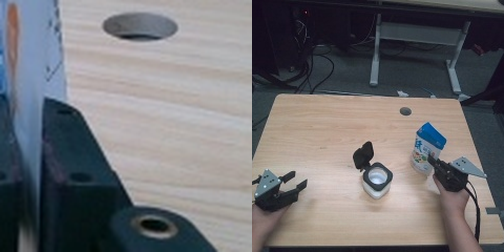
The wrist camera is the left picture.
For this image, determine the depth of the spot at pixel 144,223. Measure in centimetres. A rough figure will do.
8 cm or so.

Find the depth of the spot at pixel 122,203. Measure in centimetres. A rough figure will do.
Looks like 8 cm.

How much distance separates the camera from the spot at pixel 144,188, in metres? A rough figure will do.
Around 0.24 m.

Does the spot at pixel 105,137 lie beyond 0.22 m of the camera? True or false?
true

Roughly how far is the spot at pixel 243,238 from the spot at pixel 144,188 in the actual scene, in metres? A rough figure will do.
Around 0.04 m, point to point.

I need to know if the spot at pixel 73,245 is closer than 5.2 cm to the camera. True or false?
false

